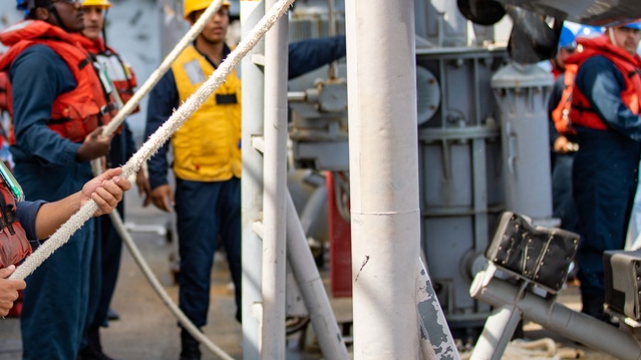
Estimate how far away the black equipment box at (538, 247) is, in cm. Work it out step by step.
Endpoints: (494, 233), (572, 265)
True size ~ 29.4 cm
Size in pixels = sqrt((572 - 494)**2 + (265 - 233)**2) = 84 px
Focal length ~ 1050 px
Distance from the camera = focal length * true size / size in pixels = 1050 * 29.4 / 84 = 367.5 cm
